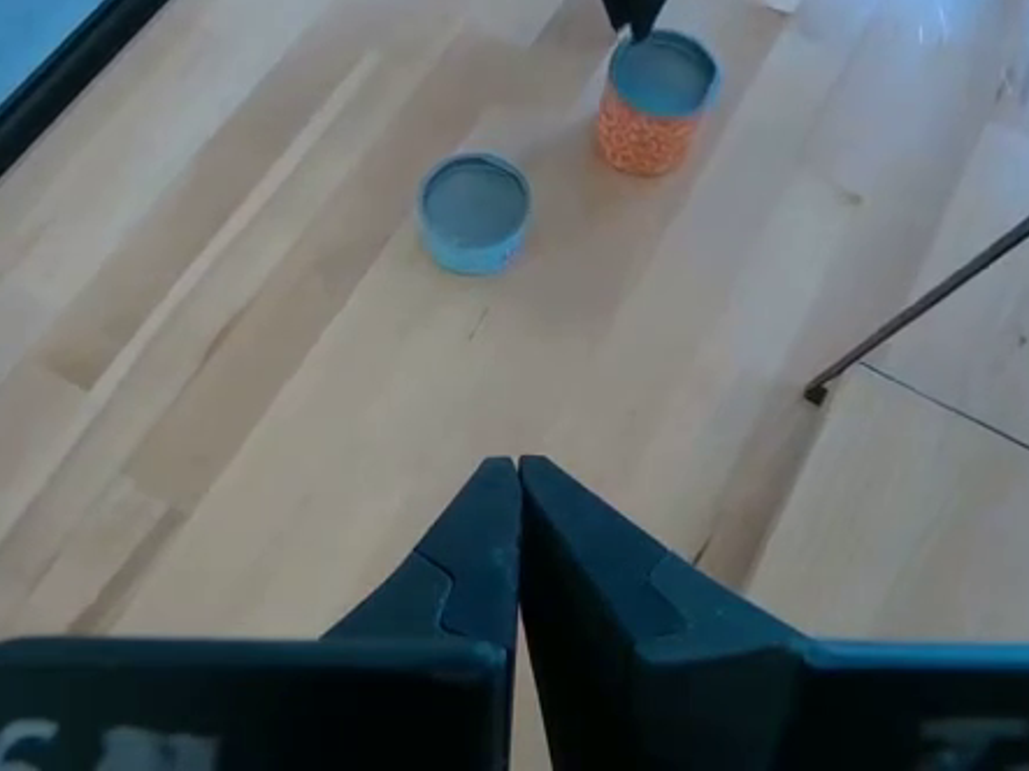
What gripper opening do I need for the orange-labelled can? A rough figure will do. My estimate is 6cm.
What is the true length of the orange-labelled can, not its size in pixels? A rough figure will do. Probably 8cm.
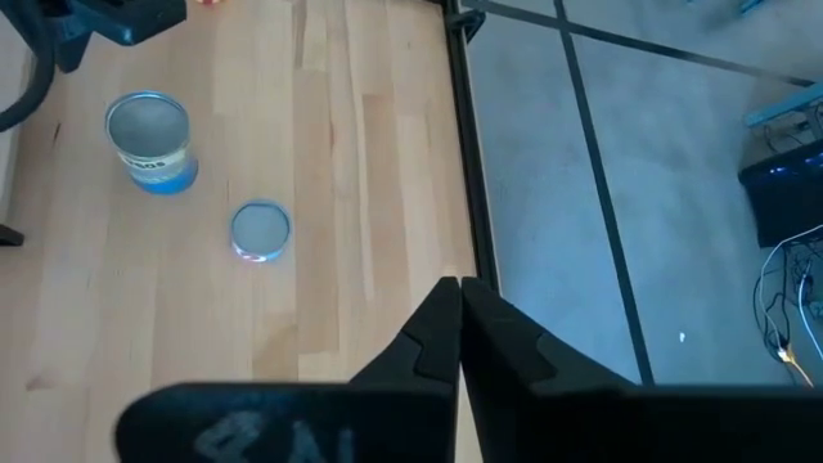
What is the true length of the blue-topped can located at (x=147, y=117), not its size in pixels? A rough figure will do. Probably 11cm.
